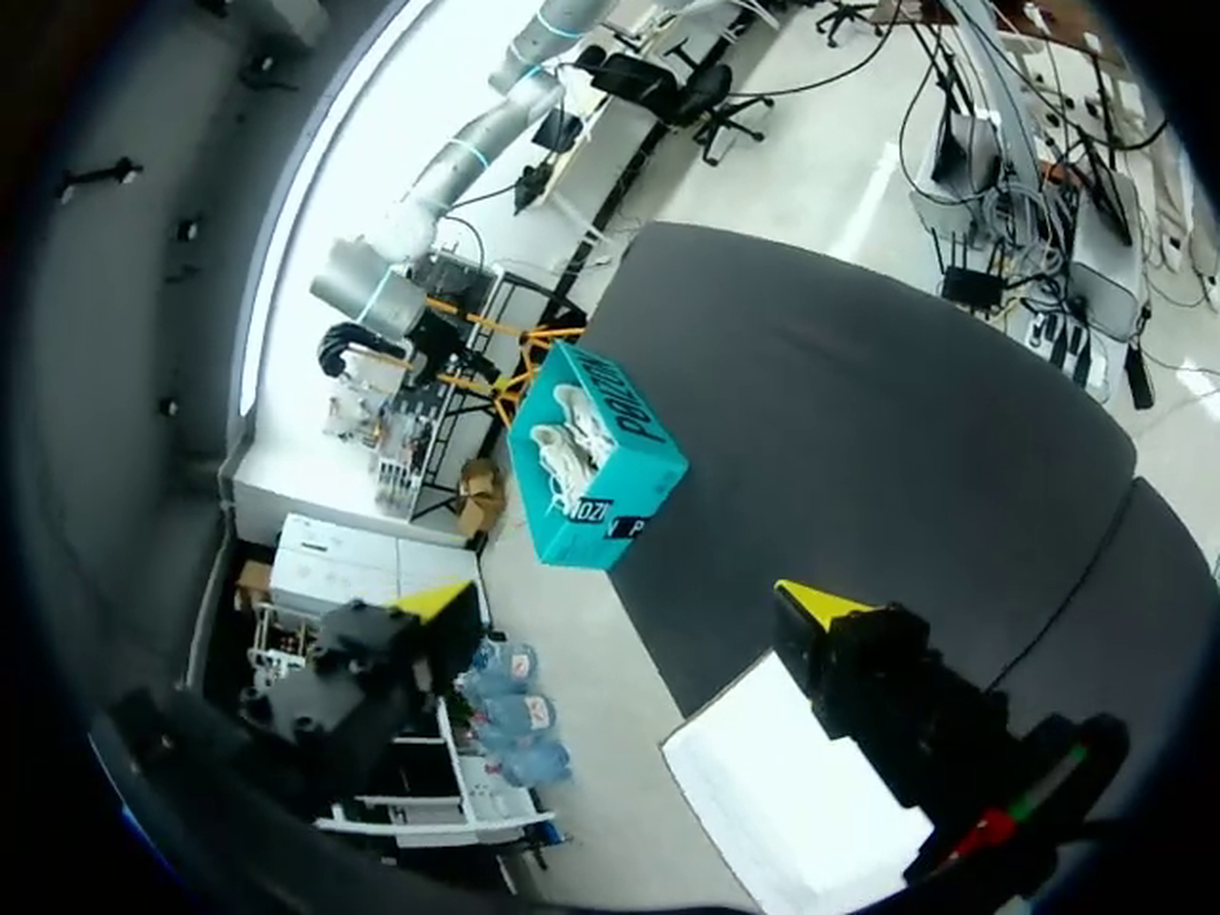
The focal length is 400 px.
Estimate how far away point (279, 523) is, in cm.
259.3
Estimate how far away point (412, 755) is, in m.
1.687
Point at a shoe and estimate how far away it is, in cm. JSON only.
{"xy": [582, 420], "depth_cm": 80.8}
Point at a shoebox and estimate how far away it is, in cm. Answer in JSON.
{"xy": [630, 490], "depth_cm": 65.6}
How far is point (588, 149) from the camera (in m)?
2.675
